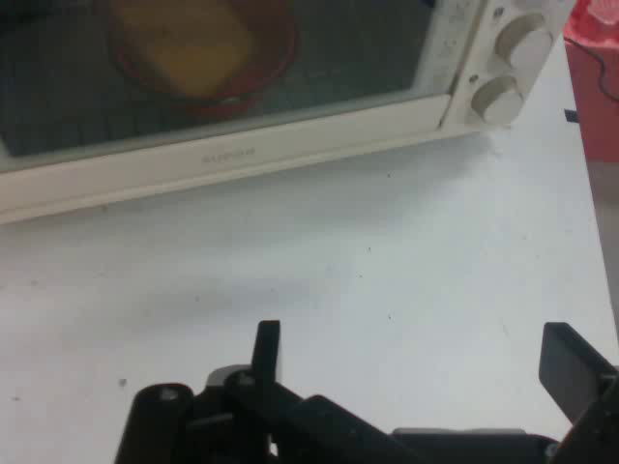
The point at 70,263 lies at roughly forty-eight centimetres from the camera.
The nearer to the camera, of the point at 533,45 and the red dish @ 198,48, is the red dish @ 198,48.
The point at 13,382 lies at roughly forty-three centimetres from the camera.
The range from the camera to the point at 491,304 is forty-eight centimetres.
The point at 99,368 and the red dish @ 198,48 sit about twenty-four centimetres from each other.
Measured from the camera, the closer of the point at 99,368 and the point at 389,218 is the point at 99,368.
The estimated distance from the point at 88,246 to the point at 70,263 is two centimetres.
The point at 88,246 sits forty-nine centimetres from the camera.
